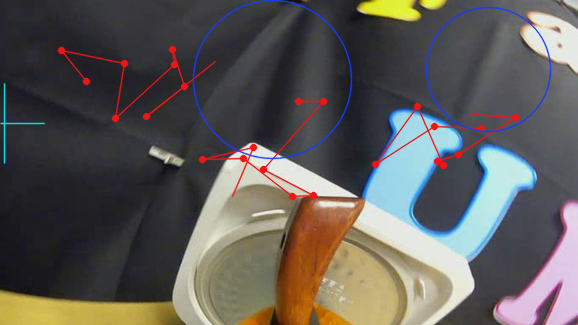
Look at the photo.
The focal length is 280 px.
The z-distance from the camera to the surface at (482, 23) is 50.3 cm.
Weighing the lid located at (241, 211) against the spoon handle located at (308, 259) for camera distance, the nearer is the spoon handle.
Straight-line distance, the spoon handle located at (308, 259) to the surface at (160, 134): 73.1 cm.
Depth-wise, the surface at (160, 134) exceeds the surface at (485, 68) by 21.6 cm.
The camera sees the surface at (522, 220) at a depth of 36.7 cm.
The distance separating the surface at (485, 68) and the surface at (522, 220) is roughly 41.3 cm.
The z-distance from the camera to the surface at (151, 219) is 69.4 cm.
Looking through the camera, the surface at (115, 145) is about 71.7 cm away.
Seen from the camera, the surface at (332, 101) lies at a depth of 60.1 cm.
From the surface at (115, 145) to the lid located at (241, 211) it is 72.9 cm.
